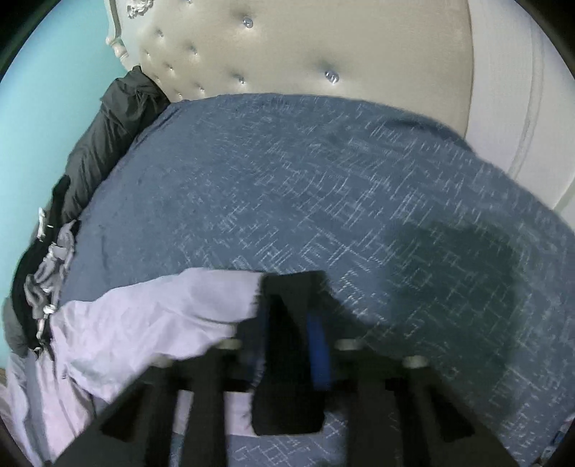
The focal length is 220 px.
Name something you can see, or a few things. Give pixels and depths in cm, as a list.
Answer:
- blue bed (323, 179): 18.5 cm

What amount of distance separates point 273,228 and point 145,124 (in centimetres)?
80.1

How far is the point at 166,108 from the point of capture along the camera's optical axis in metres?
0.606

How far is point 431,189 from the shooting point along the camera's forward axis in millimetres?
148

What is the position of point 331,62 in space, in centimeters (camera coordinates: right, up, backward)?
(5.0, 21.0, -18.5)

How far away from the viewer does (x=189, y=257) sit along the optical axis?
8.37 inches

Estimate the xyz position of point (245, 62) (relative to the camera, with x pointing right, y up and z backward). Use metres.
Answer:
(-0.067, 0.291, -0.256)

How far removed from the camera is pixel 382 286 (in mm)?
135

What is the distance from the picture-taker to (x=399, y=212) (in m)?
0.152

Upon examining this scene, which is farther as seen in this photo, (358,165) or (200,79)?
(200,79)

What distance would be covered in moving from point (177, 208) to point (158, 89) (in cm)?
66.6

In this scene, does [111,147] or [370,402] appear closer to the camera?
[370,402]

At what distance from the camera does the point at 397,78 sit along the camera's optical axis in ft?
0.500

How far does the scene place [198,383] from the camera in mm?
60

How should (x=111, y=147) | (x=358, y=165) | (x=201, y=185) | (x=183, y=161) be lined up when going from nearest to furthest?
(x=358, y=165)
(x=201, y=185)
(x=183, y=161)
(x=111, y=147)

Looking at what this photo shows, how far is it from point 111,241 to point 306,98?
0.454 m

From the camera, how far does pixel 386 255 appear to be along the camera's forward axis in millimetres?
143

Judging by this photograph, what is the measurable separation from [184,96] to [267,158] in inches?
20.69
